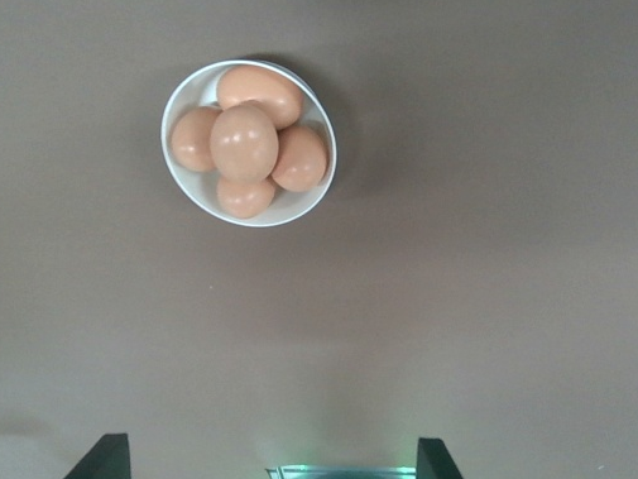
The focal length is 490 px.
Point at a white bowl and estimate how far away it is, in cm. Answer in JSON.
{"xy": [196, 91], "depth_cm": 33.4}
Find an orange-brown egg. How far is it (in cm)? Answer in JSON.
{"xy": [246, 84], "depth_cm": 30.7}
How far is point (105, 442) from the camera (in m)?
0.139
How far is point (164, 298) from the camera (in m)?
0.488
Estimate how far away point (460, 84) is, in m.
0.333
